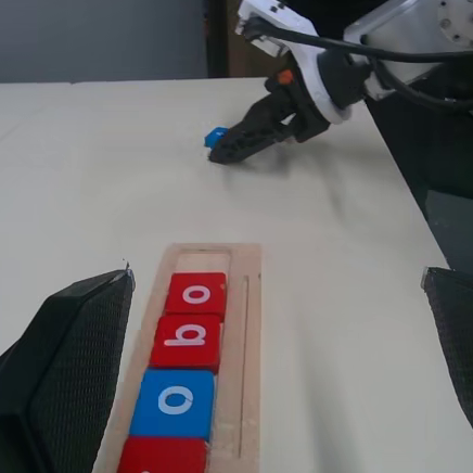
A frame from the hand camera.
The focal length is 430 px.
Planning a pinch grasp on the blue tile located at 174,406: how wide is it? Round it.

3 centimeters

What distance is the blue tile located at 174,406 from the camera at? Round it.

17 centimeters

